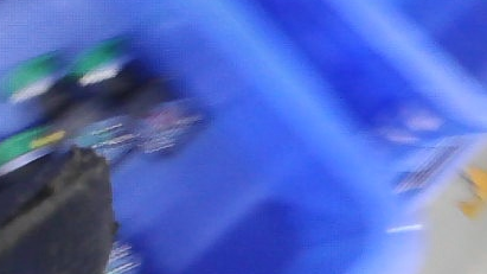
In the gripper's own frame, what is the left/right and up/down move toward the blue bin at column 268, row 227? Left 2.4 cm and down 15.7 cm.
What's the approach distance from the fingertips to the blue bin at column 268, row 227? 20.7 cm.
